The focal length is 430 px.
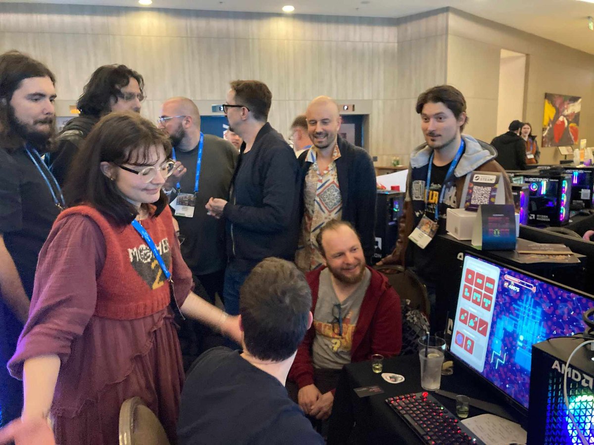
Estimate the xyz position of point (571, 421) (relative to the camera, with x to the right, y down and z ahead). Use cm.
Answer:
(47, 34, 74)

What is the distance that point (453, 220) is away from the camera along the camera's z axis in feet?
4.87

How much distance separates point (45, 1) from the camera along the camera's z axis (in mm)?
5859

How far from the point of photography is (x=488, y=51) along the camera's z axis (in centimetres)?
780

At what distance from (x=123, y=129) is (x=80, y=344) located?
58 centimetres

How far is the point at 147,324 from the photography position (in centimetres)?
123

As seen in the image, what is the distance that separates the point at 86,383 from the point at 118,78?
154cm

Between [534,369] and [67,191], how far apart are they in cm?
119

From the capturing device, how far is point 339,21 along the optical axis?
735cm

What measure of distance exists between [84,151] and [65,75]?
6.04m

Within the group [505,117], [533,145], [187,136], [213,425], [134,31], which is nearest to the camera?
[213,425]

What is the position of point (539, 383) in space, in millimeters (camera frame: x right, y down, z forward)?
(452, 300, 793)

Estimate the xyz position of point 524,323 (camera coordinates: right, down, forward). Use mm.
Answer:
(577, 257, 1081)

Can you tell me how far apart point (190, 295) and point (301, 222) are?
1.14m

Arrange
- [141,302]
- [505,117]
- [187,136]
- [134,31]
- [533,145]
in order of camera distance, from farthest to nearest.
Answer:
[505,117]
[533,145]
[134,31]
[187,136]
[141,302]

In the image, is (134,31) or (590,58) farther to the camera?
(590,58)

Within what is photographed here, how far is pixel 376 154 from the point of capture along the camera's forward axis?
798 centimetres

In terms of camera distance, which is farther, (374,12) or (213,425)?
(374,12)

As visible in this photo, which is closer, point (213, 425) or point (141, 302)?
point (213, 425)

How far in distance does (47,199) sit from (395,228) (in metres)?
2.86

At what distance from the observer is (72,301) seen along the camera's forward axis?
1025mm

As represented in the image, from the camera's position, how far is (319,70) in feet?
24.3

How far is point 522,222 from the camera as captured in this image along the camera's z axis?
3914 millimetres
